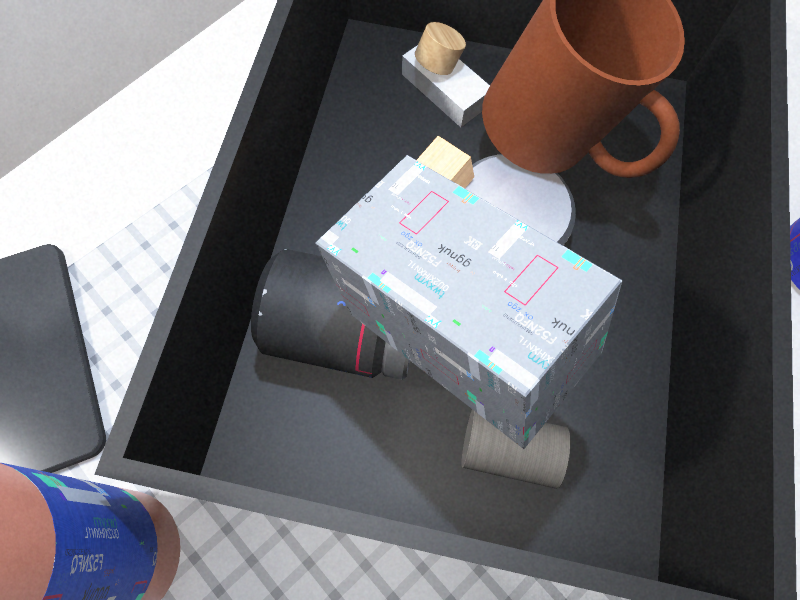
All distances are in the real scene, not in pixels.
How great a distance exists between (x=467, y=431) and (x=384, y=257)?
0.505 feet

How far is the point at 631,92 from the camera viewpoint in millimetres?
336

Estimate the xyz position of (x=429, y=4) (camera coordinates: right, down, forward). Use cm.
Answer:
(2.3, -23.2, 48.6)

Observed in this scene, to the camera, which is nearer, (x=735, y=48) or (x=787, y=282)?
(x=787, y=282)

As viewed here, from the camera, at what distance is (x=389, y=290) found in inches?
10.56

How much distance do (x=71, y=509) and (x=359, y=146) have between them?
316mm

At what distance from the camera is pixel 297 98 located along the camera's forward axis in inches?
16.50

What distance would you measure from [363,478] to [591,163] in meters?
0.29

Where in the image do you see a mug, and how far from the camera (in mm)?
(578, 99), 346 mm

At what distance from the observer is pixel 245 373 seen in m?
0.41

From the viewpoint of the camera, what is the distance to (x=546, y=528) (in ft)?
1.23

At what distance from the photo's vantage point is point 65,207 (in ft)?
1.48

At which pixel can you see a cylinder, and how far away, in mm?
[513,459], 355 mm

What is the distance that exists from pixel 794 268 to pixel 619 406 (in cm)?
16.2

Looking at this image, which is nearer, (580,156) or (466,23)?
(580,156)

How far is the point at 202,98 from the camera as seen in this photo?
1.601ft

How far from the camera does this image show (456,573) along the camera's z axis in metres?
0.37

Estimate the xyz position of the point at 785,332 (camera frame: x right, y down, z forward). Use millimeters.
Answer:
(186, 16, 299)
